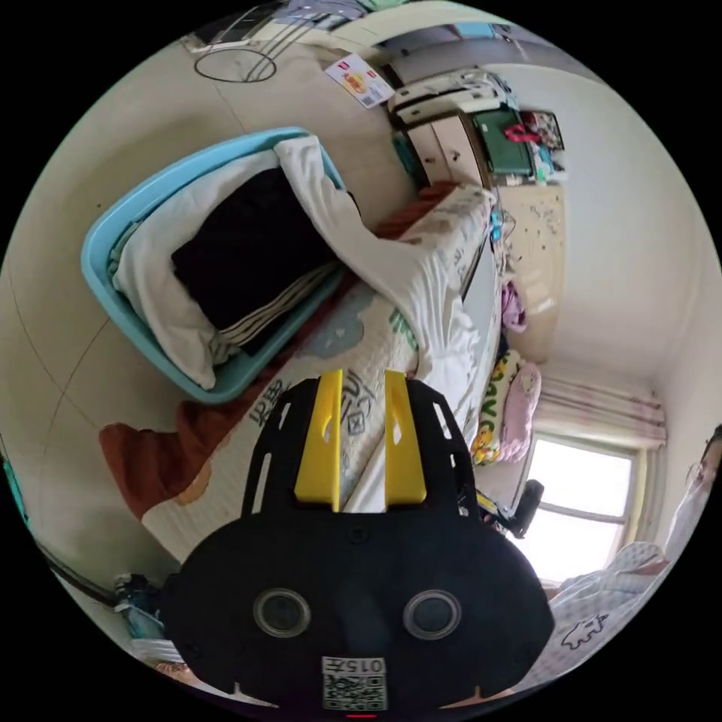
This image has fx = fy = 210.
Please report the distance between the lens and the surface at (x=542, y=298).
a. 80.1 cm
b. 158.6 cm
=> b
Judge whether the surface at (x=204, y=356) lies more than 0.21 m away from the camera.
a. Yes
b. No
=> a
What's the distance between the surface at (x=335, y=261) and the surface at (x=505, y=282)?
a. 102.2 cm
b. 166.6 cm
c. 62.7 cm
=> b
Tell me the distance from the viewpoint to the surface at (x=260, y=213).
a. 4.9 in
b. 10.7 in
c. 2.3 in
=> b
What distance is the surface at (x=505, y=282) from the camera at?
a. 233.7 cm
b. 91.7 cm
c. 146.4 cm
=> c
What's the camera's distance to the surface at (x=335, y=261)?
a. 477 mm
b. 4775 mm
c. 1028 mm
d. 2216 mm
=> a
